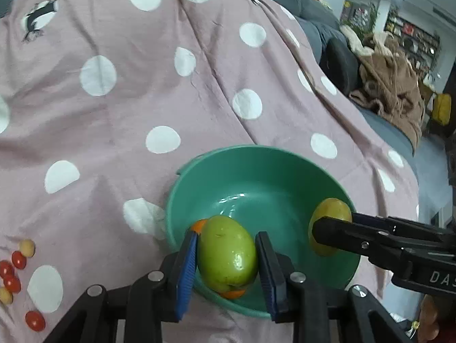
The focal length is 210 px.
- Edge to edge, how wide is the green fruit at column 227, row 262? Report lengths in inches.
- 1.2 inches.
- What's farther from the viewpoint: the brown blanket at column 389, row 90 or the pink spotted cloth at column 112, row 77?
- The brown blanket.
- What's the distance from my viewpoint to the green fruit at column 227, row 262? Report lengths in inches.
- 3.7 inches.
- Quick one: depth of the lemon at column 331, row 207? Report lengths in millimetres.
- 140 millimetres.
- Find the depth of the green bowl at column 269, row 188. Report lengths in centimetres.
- 29.8 centimetres.
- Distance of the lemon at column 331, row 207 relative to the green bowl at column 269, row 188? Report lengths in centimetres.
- 16.0 centimetres.
